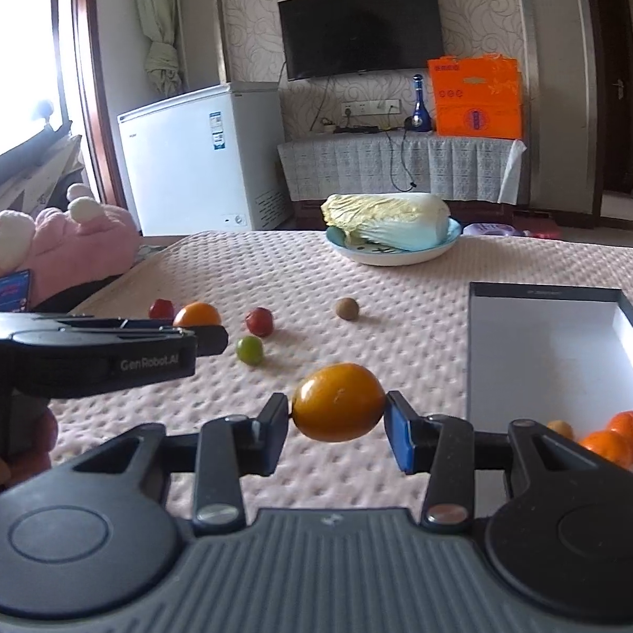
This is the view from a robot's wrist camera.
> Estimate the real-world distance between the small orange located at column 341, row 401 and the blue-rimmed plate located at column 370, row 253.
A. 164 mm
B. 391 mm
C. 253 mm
B
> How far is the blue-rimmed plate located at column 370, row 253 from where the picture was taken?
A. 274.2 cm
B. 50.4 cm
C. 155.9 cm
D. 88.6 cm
B
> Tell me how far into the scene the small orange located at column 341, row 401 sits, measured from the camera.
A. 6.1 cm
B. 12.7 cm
B
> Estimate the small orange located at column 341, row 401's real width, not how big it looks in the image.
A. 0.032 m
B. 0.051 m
A
